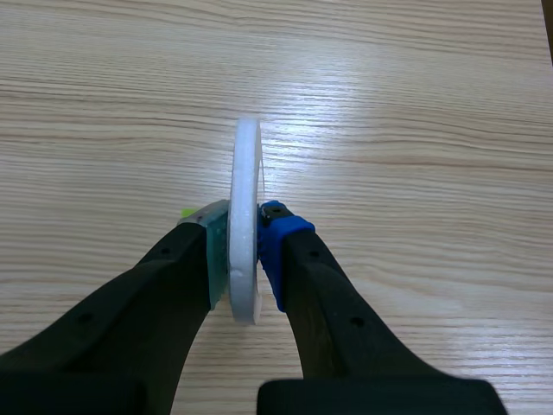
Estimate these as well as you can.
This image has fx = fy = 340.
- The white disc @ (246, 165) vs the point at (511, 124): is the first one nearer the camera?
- Yes.
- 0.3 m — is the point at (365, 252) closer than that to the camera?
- Yes.
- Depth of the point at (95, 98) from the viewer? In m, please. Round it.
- 0.20 m.
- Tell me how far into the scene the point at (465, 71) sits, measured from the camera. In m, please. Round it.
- 0.24 m.
